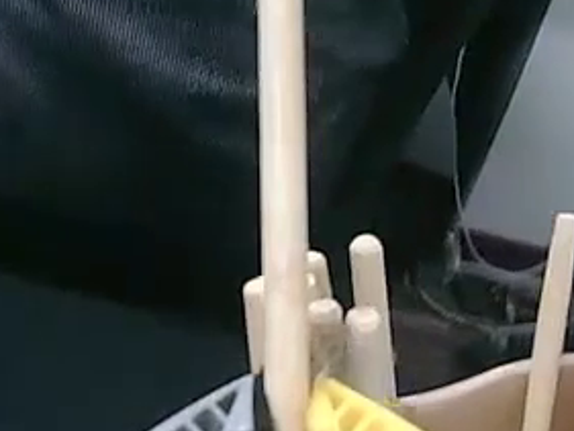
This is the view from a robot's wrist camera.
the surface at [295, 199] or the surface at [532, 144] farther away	surface at [532, 144]
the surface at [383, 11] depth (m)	0.636
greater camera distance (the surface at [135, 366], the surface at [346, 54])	surface at [346, 54]
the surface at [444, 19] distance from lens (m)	0.637
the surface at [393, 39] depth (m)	0.652
